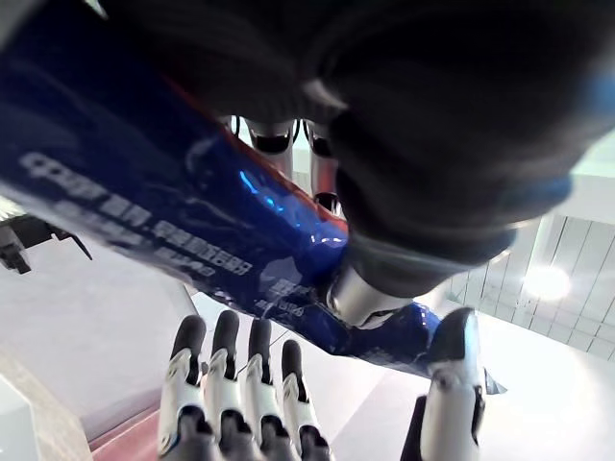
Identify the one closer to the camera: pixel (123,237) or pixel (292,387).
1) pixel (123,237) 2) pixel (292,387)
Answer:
1)
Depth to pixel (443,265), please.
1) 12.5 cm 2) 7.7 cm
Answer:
2)
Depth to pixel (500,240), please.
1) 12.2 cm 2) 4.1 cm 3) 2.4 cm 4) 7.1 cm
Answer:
4)
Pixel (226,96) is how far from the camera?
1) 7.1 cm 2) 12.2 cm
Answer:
1)
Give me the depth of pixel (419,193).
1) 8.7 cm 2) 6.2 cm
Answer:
2)
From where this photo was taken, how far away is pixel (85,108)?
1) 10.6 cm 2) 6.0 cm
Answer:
2)
